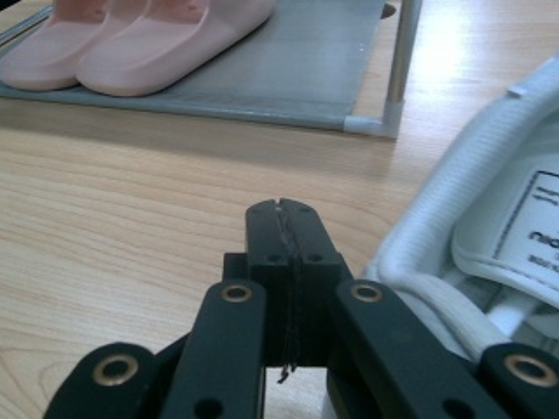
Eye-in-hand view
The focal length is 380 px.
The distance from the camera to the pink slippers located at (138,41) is 32.0 cm.
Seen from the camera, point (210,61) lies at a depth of 35.1 cm.
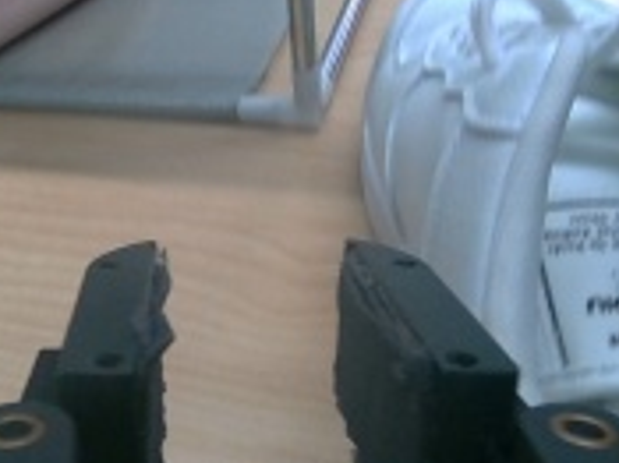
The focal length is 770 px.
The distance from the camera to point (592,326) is 16.7 cm.
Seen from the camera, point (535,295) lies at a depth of 16.6 cm.
